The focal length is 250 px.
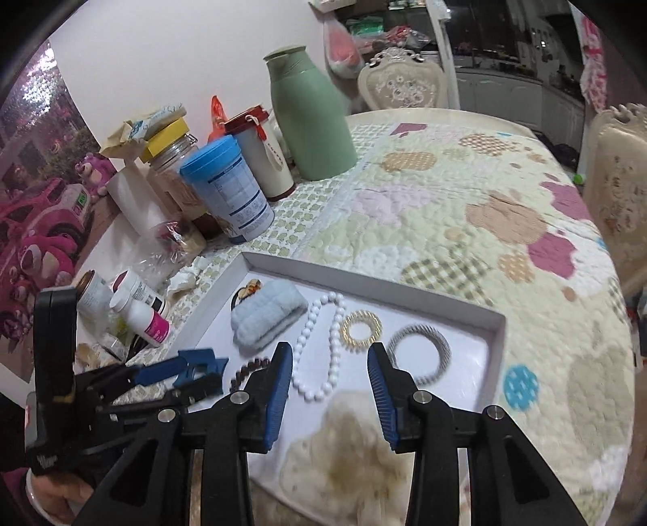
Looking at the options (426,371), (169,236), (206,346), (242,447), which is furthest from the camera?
(169,236)

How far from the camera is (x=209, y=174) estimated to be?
315 mm

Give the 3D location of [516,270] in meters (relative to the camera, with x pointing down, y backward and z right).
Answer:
(-0.020, -0.226, 0.220)

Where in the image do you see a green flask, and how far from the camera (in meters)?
[311,117], 0.377 meters

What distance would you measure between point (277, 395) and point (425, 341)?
0.172 m

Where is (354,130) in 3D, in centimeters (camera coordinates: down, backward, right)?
(-45.6, -62.0, 8.5)

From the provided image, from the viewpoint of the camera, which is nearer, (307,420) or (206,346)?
(307,420)

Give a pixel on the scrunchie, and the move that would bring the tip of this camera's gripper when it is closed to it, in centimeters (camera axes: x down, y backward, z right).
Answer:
(347, 445), offset (7.8, -2.5, 1.5)

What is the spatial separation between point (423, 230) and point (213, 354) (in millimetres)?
299

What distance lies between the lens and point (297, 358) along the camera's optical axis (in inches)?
9.73

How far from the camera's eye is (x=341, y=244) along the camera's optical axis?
33.8 centimetres

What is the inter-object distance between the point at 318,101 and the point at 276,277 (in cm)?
32.5

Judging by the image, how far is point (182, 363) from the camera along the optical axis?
0.211 metres

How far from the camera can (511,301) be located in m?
0.209

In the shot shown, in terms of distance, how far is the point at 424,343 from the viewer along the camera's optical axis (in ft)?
0.712

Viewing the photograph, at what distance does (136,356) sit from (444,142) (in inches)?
29.27

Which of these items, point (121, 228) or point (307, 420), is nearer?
point (307, 420)

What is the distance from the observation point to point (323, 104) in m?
0.364

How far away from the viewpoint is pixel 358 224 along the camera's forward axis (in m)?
0.351
